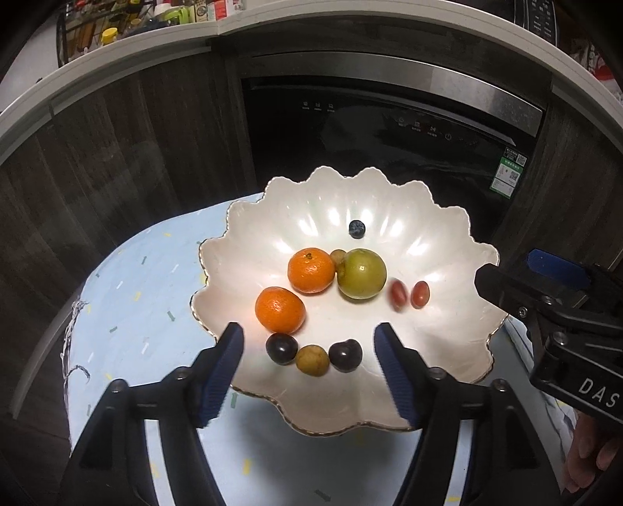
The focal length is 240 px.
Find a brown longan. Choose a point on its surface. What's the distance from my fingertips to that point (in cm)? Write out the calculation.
Where the fingertips would meet: at (305, 327), depth: about 13.1 cm
Brown longan: at (312, 360), depth: about 17.2 cm
Ahead = object depth - fingertip depth = 17.2 - 13.1 = 4.1 cm
Right of the fingertips: about 0.5 cm
Down from the fingertips: about 3.8 cm
Straight-line distance = sqrt(ahead^2 + right^2 + down^2) = sqrt(4.1^2 + 0.5^2 + 3.8^2) = 5.6 cm
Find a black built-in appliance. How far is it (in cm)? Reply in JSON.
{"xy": [389, 148], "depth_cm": 37.0}
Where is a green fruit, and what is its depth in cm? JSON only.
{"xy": [361, 273], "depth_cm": 20.5}
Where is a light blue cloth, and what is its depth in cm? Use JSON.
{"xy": [136, 296], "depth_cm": 24.9}
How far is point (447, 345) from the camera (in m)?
0.177
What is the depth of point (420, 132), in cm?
31.6
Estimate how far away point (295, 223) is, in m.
0.282
